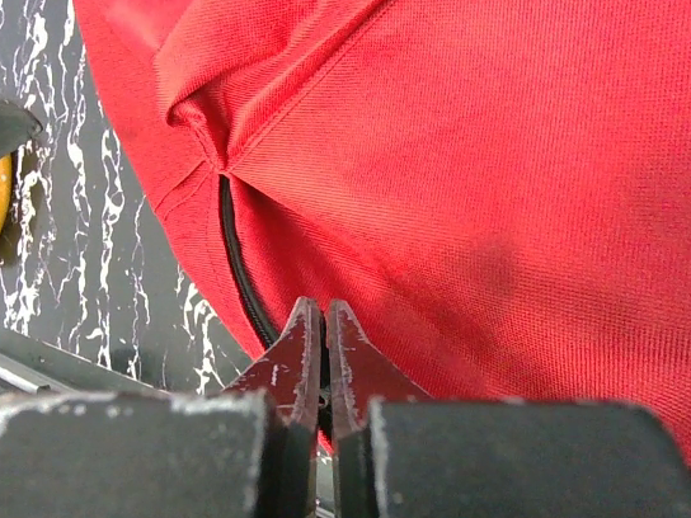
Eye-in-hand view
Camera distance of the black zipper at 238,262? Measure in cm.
20 centimeters

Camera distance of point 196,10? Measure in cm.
18 centimeters

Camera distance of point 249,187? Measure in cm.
21 centimeters

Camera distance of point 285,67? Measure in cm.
19 centimeters

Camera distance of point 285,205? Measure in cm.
20 centimeters

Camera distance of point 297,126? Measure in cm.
19 centimeters

